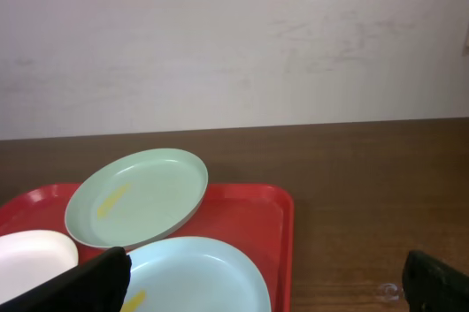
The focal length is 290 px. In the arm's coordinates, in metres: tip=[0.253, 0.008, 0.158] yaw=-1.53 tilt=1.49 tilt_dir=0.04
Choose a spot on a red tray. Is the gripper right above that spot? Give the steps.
Red tray: at (244, 216)
Where the gripper would land: below the image
Gap right in the image ≈ -0.040 m
Gap up in the image ≈ 0.223 m
Image right, in the arm's axes = (cos(yaw), sin(yaw)) = (cos(-1.53), sin(-1.53)) = (0.041, -0.999)
Image up, in the arm's axes = (-sin(yaw), cos(yaw)) = (0.999, 0.041)
Move = gap right · image right + gap up · image up = -0.040 · (0.041, -0.999) + 0.223 · (0.999, 0.041) = (0.221, 0.049) m
Goal = tip + move = (0.253, 0.008) + (0.221, 0.049) = (0.474, 0.057) m
Distance to move = √(0.221² + 0.049²) = 0.226 m
Lined up (within 0.02 m)? 0.226 ≥ 0.02, so no
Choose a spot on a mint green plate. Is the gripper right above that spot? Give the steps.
Mint green plate: at (136, 200)
Where the gripper would land: below the image
Gap right in the image ≈ -0.194 m
Gap up in the image ≈ 0.256 m
Image right, in the arm's axes = (cos(yaw), sin(yaw)) = (cos(-1.53), sin(-1.53)) = (0.041, -0.999)
Image up, in the arm's axes = (-sin(yaw), cos(yaw)) = (0.999, 0.041)
Move = gap right · image right + gap up · image up = -0.194 · (0.041, -0.999) + 0.256 · (0.999, 0.041) = (0.248, 0.204) m
Goal = tip + move = (0.253, 0.008) + (0.248, 0.204) = (0.501, 0.212) m
Distance to move = √(0.248² + 0.204²) = 0.321 m
Lined up (within 0.02 m)? 0.321 ≥ 0.02, so no
